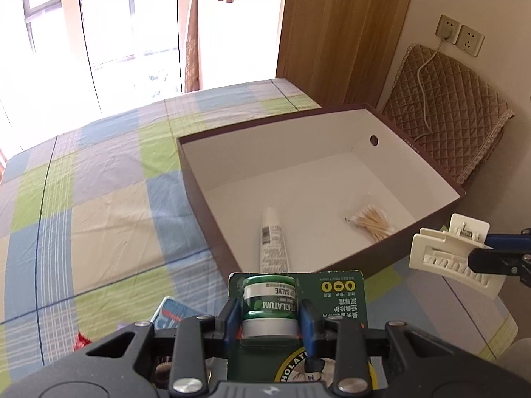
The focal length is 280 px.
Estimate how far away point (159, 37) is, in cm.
131.9
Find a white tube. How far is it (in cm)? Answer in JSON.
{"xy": [273, 253], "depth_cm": 36.9}
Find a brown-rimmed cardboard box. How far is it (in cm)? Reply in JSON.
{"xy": [315, 165], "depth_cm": 50.8}
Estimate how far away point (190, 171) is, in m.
0.31
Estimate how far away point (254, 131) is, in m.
0.40
